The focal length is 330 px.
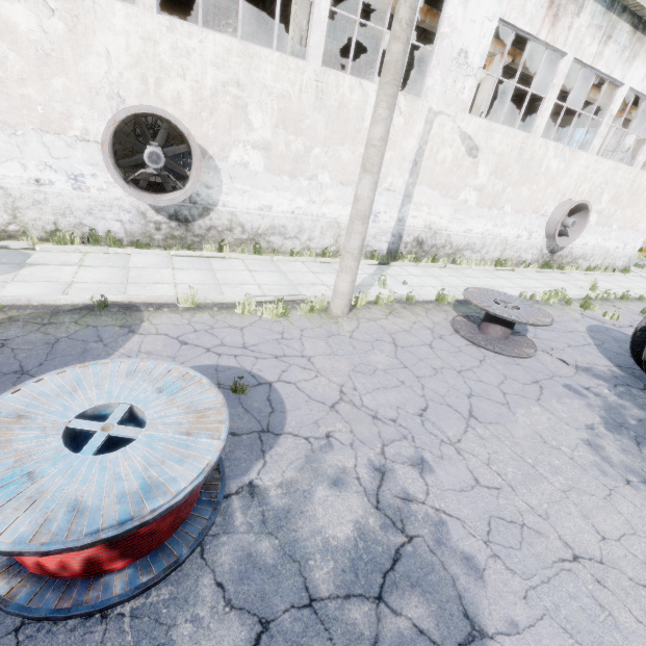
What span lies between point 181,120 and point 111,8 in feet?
7.44

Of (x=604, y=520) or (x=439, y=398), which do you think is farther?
(x=439, y=398)

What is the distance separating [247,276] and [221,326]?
2939mm

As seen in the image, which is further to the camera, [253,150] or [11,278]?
[253,150]

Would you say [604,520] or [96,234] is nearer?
[604,520]

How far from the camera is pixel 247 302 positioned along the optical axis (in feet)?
23.5

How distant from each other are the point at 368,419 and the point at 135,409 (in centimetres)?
307

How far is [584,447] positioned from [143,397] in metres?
6.31

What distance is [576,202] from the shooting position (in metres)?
15.5

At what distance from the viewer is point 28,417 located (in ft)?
9.30

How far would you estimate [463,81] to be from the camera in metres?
11.2

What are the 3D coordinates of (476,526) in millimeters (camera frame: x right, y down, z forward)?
(1704, 2261, 3679)

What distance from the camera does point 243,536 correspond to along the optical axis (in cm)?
314

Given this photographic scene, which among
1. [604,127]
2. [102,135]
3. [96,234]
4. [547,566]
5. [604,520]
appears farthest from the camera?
[604,127]

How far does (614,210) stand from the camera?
1801 cm

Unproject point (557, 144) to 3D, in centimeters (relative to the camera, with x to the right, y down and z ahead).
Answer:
(982, -751, 1415)

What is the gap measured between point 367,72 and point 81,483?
32643mm

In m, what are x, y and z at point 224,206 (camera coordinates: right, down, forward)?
(-2.98, -3.50, 10.02)

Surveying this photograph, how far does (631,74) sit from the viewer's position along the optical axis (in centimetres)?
1397

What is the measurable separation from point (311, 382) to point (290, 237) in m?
7.12

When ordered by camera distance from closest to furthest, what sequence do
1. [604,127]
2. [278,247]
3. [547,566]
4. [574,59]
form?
1. [547,566]
2. [278,247]
3. [574,59]
4. [604,127]

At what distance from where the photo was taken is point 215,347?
19.1ft

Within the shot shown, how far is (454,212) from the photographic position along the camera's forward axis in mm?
13691
